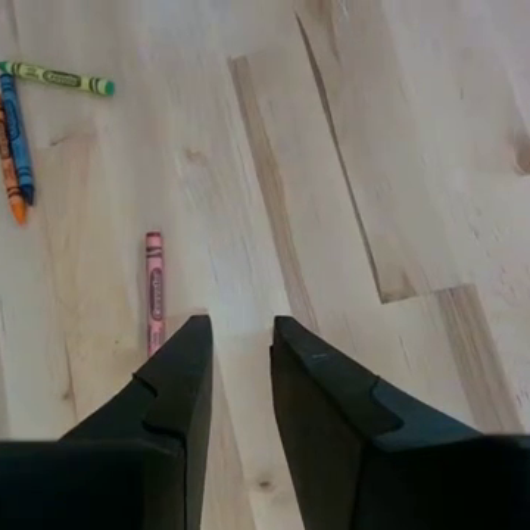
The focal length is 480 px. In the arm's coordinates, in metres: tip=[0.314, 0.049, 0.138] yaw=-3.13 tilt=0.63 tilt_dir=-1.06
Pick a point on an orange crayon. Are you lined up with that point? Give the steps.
Orange crayon: pixel (16, 199)
Spot straight below the gripper: (318, 348)
Error right in the image: about -0.176 m
Error up in the image: about 0.089 m
Image right, in the arm's axes = (cos(yaw), sin(yaw)) = (cos(-3.13), sin(-3.13)) = (-1.000, -0.012)
Image up, in the arm's axes = (-sin(yaw), cos(yaw)) = (0.012, -1.000)
Move = error right * image right + error up * image up = -0.176 * (-1.000, -0.012) + 0.089 * (0.012, -1.000) = (0.177, -0.087) m
New position = tip + move = (0.314, 0.049) + (0.177, -0.087) = (0.491, -0.038) m
Length of the move = sqrt(0.177^2 + (-0.087)^2) = 0.197 m
Lined up (within 0.02 m)? 0.197 >= 0.02, so no
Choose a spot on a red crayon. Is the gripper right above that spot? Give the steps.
Red crayon: pixel (153, 237)
Spot straight below the gripper: (318, 348)
Error right in the image: about -0.086 m
Error up in the image: about 0.060 m
Image right, in the arm's axes = (cos(yaw), sin(yaw)) = (cos(-3.13), sin(-3.13)) = (-1.000, -0.012)
Image up, in the arm's axes = (-sin(yaw), cos(yaw)) = (0.012, -1.000)
Move = error right * image right + error up * image up = -0.086 * (-1.000, -0.012) + 0.060 * (0.012, -1.000) = (0.087, -0.059) m
New position = tip + move = (0.314, 0.049) + (0.087, -0.059) = (0.401, -0.010) m
Length of the move = sqrt(0.087^2 + (-0.059)^2) = 0.105 m
Lined up (within 0.02 m)? 0.105 >= 0.02, so no
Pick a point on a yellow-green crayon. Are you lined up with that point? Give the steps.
Yellow-green crayon: pixel (94, 86)
Spot straight below the gripper: (318, 348)
Error right in the image: about -0.125 m
Error up in the image: about 0.156 m
Image right, in the arm's axes = (cos(yaw), sin(yaw)) = (cos(-3.13), sin(-3.13)) = (-1.000, -0.012)
Image up, in the arm's axes = (-sin(yaw), cos(yaw)) = (0.012, -1.000)
Move = error right * image right + error up * image up = -0.125 * (-1.000, -0.012) + 0.156 * (0.012, -1.000) = (0.127, -0.154) m
New position = tip + move = (0.314, 0.049) + (0.127, -0.154) = (0.441, -0.105) m
Length of the move = sqrt(0.127^2 + (-0.154)^2) = 0.200 m
Lined up (within 0.02 m)? 0.200 >= 0.02, so no
